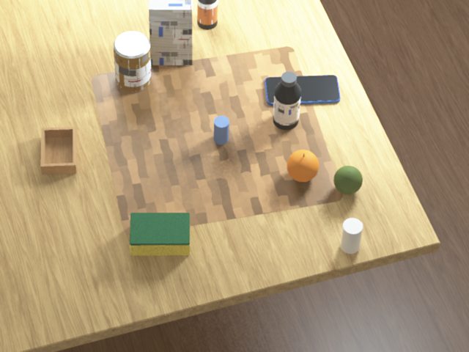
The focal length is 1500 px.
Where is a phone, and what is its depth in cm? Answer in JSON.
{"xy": [309, 88], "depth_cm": 309.3}
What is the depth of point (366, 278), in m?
3.547
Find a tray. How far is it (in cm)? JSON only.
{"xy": [58, 150], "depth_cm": 298.4}
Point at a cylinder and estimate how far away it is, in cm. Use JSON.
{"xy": [221, 130], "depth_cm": 297.0}
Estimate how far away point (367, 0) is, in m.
4.109
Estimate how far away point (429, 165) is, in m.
3.760
